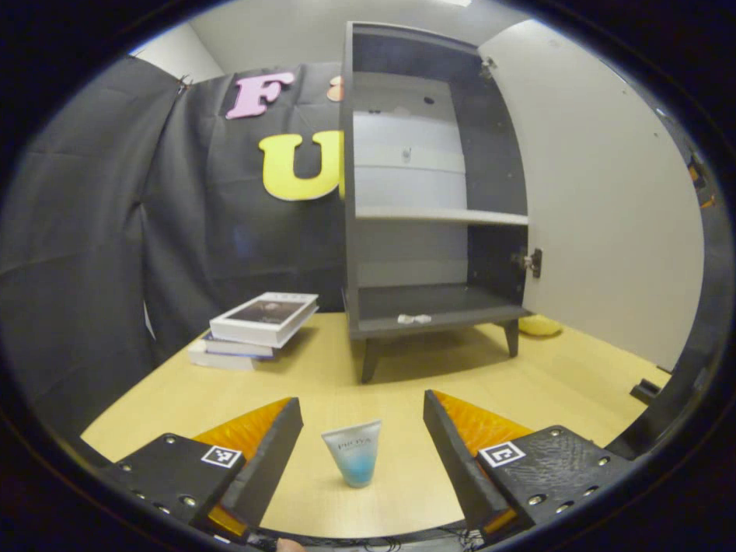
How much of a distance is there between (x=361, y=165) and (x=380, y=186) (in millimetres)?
87

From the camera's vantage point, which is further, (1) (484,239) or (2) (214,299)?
(2) (214,299)

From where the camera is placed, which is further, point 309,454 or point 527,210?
point 527,210

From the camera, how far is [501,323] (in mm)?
470

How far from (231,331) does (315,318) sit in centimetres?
36.9

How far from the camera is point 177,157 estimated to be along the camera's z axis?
2.286ft

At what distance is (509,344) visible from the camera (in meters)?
0.480

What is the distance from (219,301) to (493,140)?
1.070m

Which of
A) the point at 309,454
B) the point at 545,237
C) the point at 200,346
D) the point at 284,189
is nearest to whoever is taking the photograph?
the point at 309,454

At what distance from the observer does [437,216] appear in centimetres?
38.4

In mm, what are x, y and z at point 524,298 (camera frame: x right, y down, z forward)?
(328, 54, 447)

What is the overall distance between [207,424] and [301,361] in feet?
0.926

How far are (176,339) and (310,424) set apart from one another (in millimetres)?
841

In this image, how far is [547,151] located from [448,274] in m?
0.461

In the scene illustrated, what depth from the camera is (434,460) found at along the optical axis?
0.235 m

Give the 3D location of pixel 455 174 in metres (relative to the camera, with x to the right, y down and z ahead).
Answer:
(0.266, -0.347, 0.661)

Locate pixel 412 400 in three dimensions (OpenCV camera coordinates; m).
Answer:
(0.080, 0.250, 0.385)

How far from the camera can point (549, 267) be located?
14.65 inches

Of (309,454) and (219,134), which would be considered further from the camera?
(219,134)

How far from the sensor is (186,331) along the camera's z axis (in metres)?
0.792

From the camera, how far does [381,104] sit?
0.598 meters

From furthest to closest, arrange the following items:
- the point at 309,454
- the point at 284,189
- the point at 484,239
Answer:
the point at 284,189 → the point at 484,239 → the point at 309,454

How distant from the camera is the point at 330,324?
75.3cm
